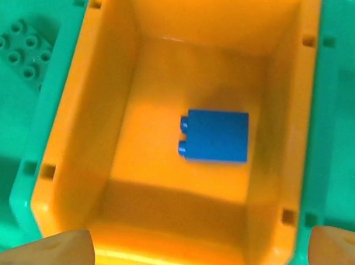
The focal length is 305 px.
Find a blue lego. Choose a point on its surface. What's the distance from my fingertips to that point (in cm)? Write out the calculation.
Where the fingertips would meet: pixel (201, 242), depth ~ 9.3 cm
Blue lego: pixel (215, 136), depth ~ 18.9 cm
Forward = object depth - fingertip depth = 18.9 - 9.3 = 9.6 cm
Right of the fingertips ~ 1.0 cm
Down from the fingertips ~ -3.0 cm
Straight-line distance = sqrt(forward**2 + right**2 + down**2) = sqrt(9.6**2 + 1.0**2 + (-3.0)**2) = 10.1 cm
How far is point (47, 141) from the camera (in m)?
0.14
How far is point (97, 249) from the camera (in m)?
0.17
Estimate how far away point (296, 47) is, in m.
0.16
